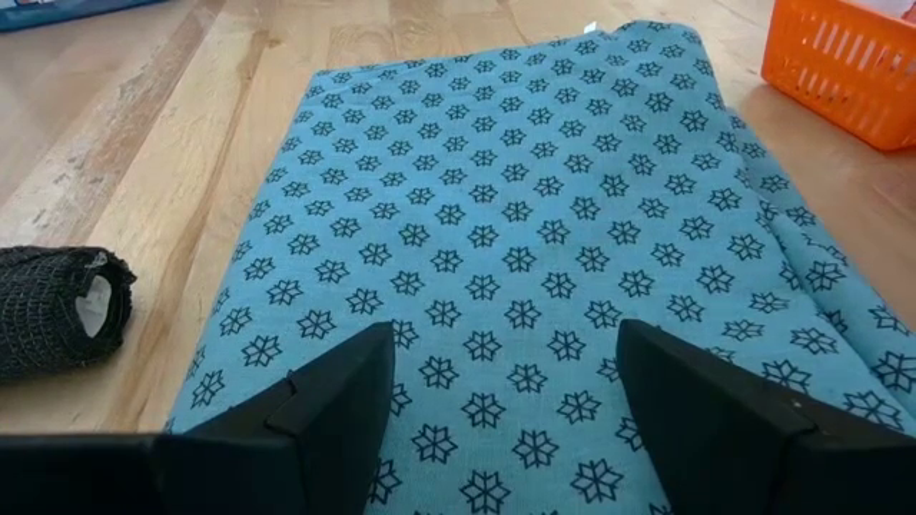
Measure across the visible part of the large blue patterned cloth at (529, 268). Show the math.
Actual span ≈ 16.3 cm
Endpoints: (229, 268), (852, 268)
Apparent span = 852 - 229 = 623 px
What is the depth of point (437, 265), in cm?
13.0
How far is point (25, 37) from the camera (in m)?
0.326
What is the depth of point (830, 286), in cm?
10.8
